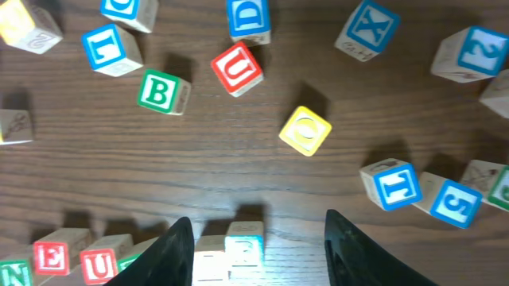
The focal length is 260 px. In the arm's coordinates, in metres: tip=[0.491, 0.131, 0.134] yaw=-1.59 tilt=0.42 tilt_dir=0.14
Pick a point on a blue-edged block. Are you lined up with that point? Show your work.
Blue-edged block: at (481, 58)
Going straight down, the gripper lands at: (264, 178)
Error right in the image: about 0.157 m
Error up in the image: about 0.094 m
Image right, in the arm's axes = (cos(yaw), sin(yaw)) = (cos(-1.59), sin(-1.59)) = (-0.019, -1.000)
Image up, in the arm's axes = (-sin(yaw), cos(yaw)) = (1.000, -0.019)
Move = error right * image right + error up * image up = 0.157 * (-0.019, -1.000) + 0.094 * (1.000, -0.019) = (0.091, -0.159) m
Goal = tip + move = (0.491, 0.131) + (0.091, -0.159) = (0.582, -0.028) m
Length of the move = sqrt(0.091^2 + (-0.159)^2) = 0.183 m
Lined up (within 0.02 m)? 0.183 >= 0.02, so no
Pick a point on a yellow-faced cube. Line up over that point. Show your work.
Yellow-faced cube: at (306, 129)
Going straight down, the gripper lands at: (264, 178)
Error right in the image: about 0.033 m
Error up in the image: about 0.043 m
Image right, in the arm's axes = (cos(yaw), sin(yaw)) = (cos(-1.59), sin(-1.59)) = (-0.019, -1.000)
Image up, in the arm's axes = (-sin(yaw), cos(yaw)) = (1.000, -0.019)
Move = error right * image right + error up * image up = 0.033 * (-0.019, -1.000) + 0.043 * (1.000, -0.019) = (0.042, -0.034) m
Goal = tip + move = (0.491, 0.131) + (0.042, -0.034) = (0.533, 0.097) m
Length of the move = sqrt(0.042^2 + (-0.034)^2) = 0.054 m
Lined up to begin with (within 0.02 m)? 0.054 >= 0.02, so no
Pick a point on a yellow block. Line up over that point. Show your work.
Yellow block: at (17, 22)
Going straight down, the gripper lands at: (264, 178)
Error right in the image: about -0.201 m
Error up in the image: about 0.130 m
Image right, in the arm's axes = (cos(yaw), sin(yaw)) = (cos(-1.59), sin(-1.59)) = (-0.019, -1.000)
Image up, in the arm's axes = (-sin(yaw), cos(yaw)) = (1.000, -0.019)
Move = error right * image right + error up * image up = -0.201 * (-0.019, -1.000) + 0.130 * (1.000, -0.019) = (0.134, 0.199) m
Goal = tip + move = (0.491, 0.131) + (0.134, 0.199) = (0.625, 0.330) m
Length of the move = sqrt(0.134^2 + 0.199^2) = 0.240 m
Lined up to begin with (within 0.02 m)? 0.240 >= 0.02, so no
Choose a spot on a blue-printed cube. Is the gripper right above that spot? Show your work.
Blue-printed cube: at (371, 25)
Going straight down, the gripper lands at: (264, 178)
Error right in the image: about 0.080 m
Error up in the image: about 0.120 m
Image right, in the arm's axes = (cos(yaw), sin(yaw)) = (cos(-1.59), sin(-1.59)) = (-0.019, -1.000)
Image up, in the arm's axes = (-sin(yaw), cos(yaw)) = (1.000, -0.019)
Move = error right * image right + error up * image up = 0.080 * (-0.019, -1.000) + 0.120 * (1.000, -0.019) = (0.118, -0.082) m
Goal = tip + move = (0.491, 0.131) + (0.118, -0.082) = (0.609, 0.049) m
Length of the move = sqrt(0.118^2 + (-0.082)^2) = 0.144 m
Lined up (within 0.02 m)? 0.144 >= 0.02, so no
